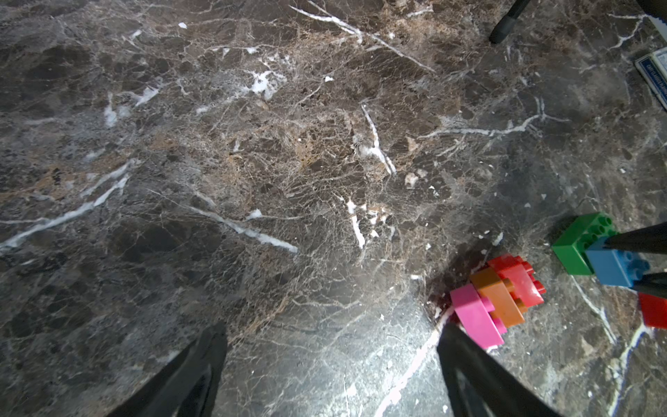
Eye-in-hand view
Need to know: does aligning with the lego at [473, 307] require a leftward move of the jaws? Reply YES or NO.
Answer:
NO
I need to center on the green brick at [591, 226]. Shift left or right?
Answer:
right
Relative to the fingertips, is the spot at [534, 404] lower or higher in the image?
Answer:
lower
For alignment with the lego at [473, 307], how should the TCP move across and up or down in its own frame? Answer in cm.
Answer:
right by 10.9 centimeters and down by 5.6 centimeters
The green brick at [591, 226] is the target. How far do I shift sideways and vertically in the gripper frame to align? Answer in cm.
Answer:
right by 26.6 centimeters and down by 3.9 centimeters
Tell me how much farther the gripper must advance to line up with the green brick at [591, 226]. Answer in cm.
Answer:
13.7 centimeters
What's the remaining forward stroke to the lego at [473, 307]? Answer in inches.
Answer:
2.4 inches
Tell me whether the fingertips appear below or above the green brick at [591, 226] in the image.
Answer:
below
